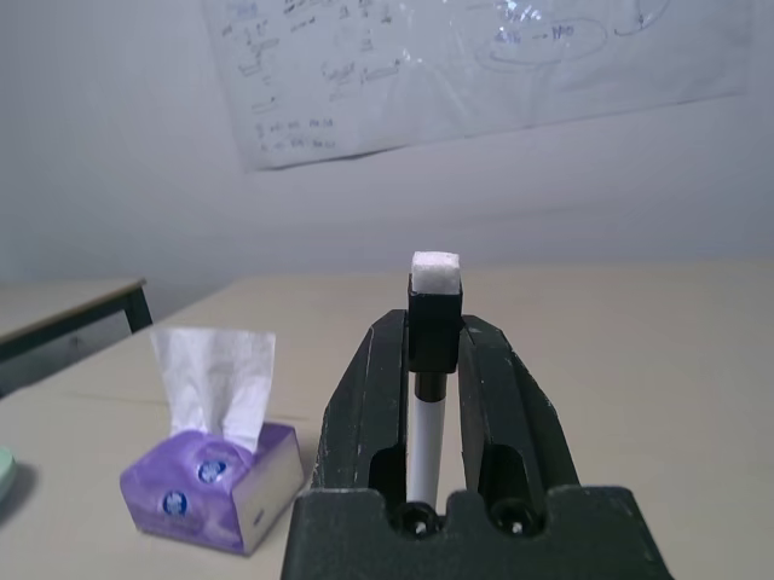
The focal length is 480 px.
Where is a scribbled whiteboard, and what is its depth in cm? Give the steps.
Pixel: (483, 71)
Opposite edges: (223, 85), (746, 85)
Apparent span = 746 - 223 = 523 px
Physical span ≈ 148.1 cm
Distance from the camera = focal length * physical span / apparent span = 480 * 148.1 / 523 = 135.9 cm
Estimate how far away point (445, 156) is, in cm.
143.0
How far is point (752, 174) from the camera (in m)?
1.211
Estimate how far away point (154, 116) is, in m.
1.679
